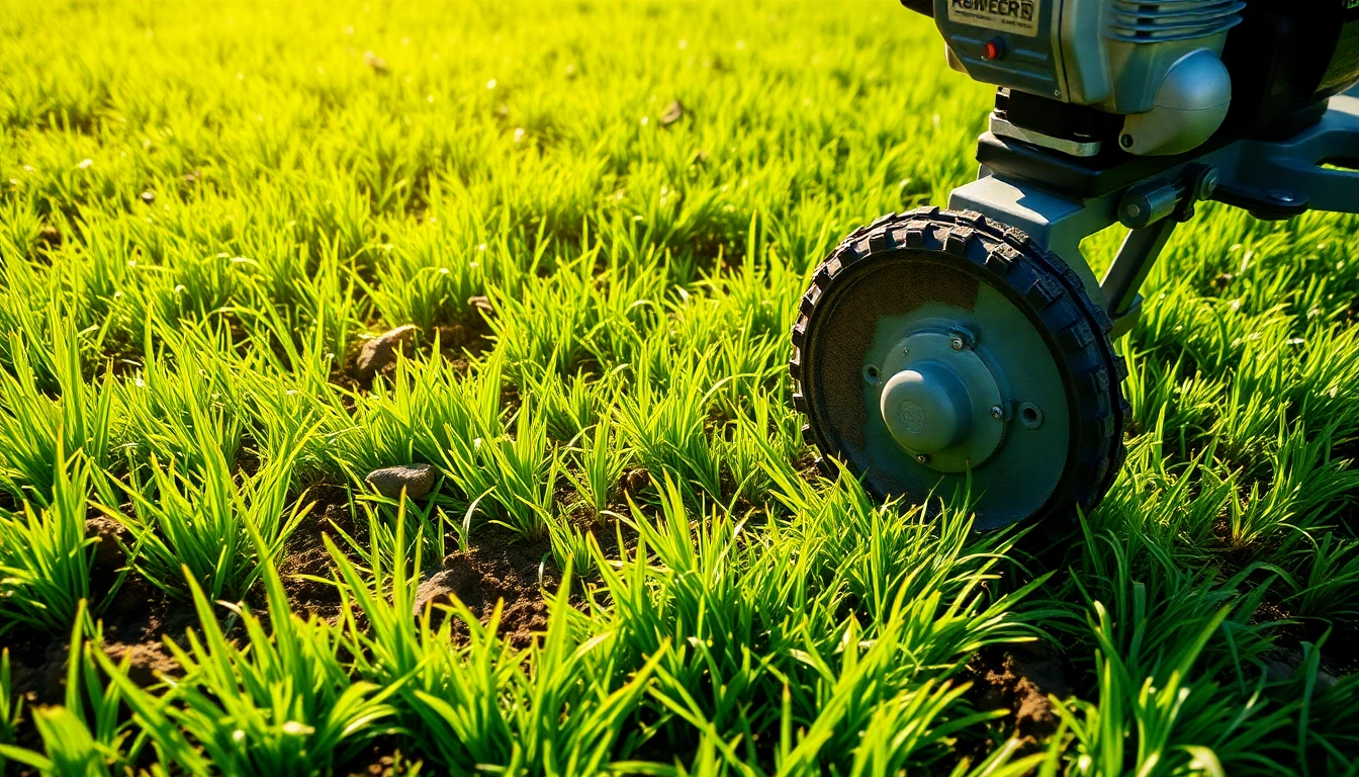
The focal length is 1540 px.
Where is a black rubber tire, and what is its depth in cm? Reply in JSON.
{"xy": [1042, 308], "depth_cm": 98.8}
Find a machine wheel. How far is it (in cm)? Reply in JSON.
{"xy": [961, 369], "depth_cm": 106.0}
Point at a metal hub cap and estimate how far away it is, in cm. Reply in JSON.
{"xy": [940, 399], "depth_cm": 105.0}
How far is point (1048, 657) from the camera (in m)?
1.037
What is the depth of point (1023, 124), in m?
1.091
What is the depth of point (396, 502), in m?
1.157
